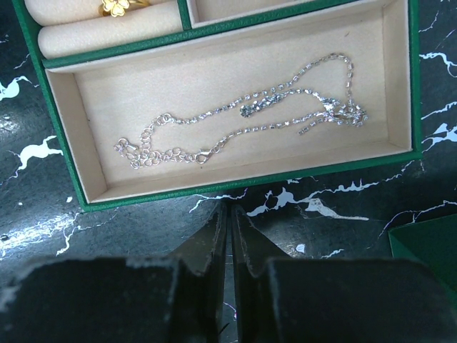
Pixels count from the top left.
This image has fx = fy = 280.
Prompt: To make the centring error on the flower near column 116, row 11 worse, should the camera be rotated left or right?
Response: right

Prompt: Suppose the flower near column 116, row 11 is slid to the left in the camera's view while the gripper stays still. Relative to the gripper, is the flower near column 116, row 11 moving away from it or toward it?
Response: away from it

